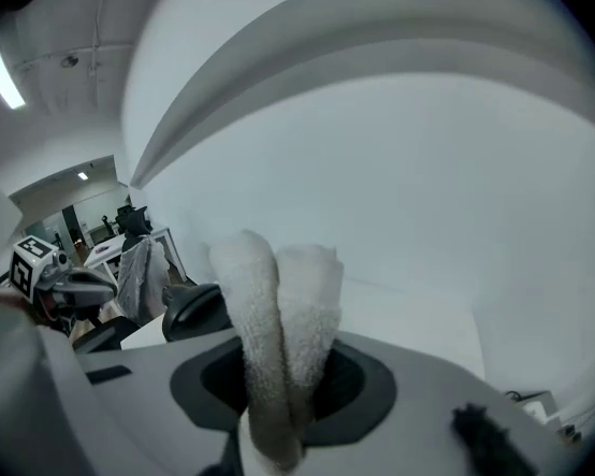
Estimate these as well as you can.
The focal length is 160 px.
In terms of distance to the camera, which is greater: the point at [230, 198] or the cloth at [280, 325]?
point at [230, 198]
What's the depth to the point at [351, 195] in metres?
0.394
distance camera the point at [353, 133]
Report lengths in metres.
0.329
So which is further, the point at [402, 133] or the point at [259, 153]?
point at [259, 153]
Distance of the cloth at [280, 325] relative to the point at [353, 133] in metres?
0.405
